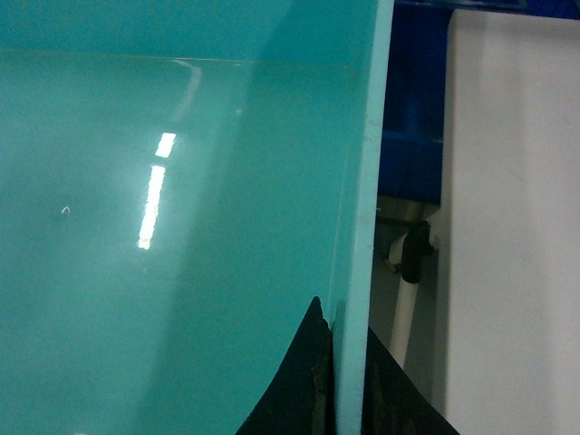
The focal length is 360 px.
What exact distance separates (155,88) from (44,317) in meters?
0.13

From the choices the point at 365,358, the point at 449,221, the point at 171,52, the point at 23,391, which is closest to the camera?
the point at 365,358

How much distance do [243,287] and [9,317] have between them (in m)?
0.11

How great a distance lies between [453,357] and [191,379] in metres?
0.17

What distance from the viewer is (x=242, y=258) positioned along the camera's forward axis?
16.6cm

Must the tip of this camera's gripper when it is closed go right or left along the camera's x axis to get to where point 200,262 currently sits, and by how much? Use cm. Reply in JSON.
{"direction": "left", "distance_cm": 5.4}

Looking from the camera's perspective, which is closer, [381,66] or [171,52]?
[381,66]

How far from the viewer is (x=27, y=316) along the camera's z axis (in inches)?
6.50

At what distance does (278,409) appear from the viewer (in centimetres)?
6.2

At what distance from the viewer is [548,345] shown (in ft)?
0.76

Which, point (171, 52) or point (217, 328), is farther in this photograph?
point (171, 52)

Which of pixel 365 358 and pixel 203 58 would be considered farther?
pixel 203 58

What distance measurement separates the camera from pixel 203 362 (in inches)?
5.98

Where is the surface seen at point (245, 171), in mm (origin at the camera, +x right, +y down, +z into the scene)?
(-26, -26, 180)

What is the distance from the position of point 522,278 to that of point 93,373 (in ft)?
0.86

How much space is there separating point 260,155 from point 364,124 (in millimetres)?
111

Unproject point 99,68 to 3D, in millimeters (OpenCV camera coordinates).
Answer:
(-114, -89, 207)

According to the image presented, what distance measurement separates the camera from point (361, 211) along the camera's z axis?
0.08 meters

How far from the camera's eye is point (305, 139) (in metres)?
0.18

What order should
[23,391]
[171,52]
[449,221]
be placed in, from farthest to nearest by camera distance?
[449,221], [171,52], [23,391]

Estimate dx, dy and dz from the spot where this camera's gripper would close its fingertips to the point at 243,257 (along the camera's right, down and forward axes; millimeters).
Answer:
(-34, -7, 65)

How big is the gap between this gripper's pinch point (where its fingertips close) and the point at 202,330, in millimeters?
78

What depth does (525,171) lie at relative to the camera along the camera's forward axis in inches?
11.23

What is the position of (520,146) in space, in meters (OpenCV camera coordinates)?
(0.179, -0.062, 0.291)

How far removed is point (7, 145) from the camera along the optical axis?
0.645 ft

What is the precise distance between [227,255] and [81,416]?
0.09 metres

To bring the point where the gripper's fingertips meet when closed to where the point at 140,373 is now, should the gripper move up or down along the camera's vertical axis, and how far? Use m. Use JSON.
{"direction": "down", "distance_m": 0.041}
